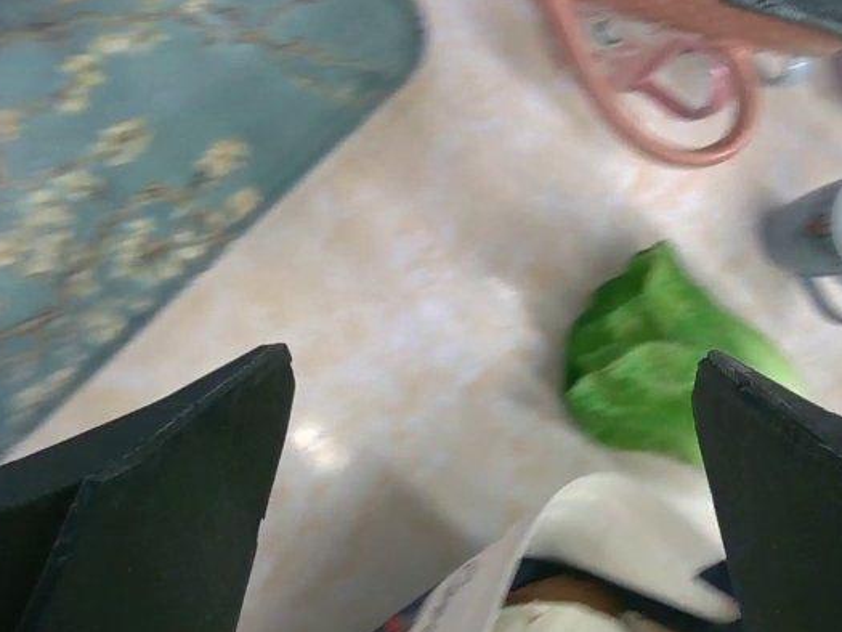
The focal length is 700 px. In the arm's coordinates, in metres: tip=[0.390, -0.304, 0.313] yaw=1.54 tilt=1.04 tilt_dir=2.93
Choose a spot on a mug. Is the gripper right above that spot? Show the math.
Mug: pixel (841, 234)
Where the gripper would land: (345, 374)
Gap right in the image ≈ 0.299 m
Gap up in the image ≈ 0.088 m
Image right, in the arm's axes = (cos(yaw), sin(yaw)) = (cos(1.54), sin(1.54)) = (0.031, 1.000)
Image up, in the arm's axes = (-sin(yaw), cos(yaw)) = (-1.000, 0.031)
Move = gap right · image right + gap up · image up = 0.299 · (0.031, 1.000) + 0.088 · (-1.000, 0.031) = (-0.079, 0.302) m
New position = tip + move = (0.390, -0.304) + (-0.079, 0.302) = (0.311, -0.002) m
Distance to move = √((-0.079)² + 0.302²) = 0.312 m
Lined up (within 0.02 m)? 0.312 ≥ 0.02, so no
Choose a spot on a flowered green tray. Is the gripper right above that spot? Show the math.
Flowered green tray: pixel (90, 61)
Where the gripper would land: (345, 374)
Gap right in the image ≈ -0.151 m
Gap up in the image ≈ 0.175 m
Image right, in the arm's axes = (cos(yaw), sin(yaw)) = (cos(1.54), sin(1.54)) = (0.031, 1.000)
Image up, in the arm's axes = (-sin(yaw), cos(yaw)) = (-1.000, 0.031)
Move = gap right · image right + gap up · image up = -0.151 · (0.031, 1.000) + 0.175 · (-1.000, 0.031) = (-0.180, -0.146) m
New position = tip + move = (0.390, -0.304) + (-0.180, -0.146) = (0.210, -0.450) m
Distance to move = √((-0.180)² + (-0.146)²) = 0.232 m
Lined up (within 0.02 m)? 0.232 ≥ 0.02, so no
